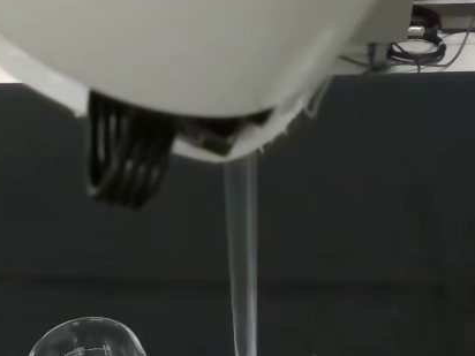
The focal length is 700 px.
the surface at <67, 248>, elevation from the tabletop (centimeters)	0.0
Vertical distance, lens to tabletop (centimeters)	41.4
